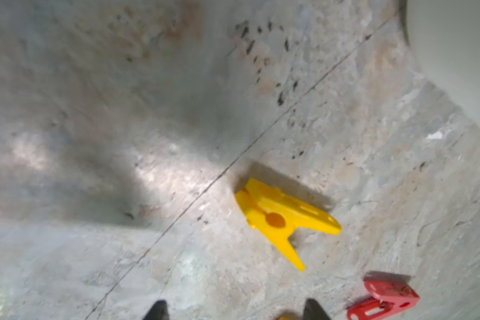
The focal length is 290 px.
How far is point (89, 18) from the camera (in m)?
0.075
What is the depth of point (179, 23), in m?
0.083
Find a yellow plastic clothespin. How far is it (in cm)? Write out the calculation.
Position in the image: (274, 212)
Opposite edges: (267, 237), (299, 200)
Size in the image = sqrt((299 - 267)**2 + (237 - 200)**2) = 49 px
Real size ~ 1.9 cm
Distance from the camera = focal length * real size / size in the image = 290 * 1.9 / 49 = 11.2 cm
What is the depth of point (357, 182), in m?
0.144
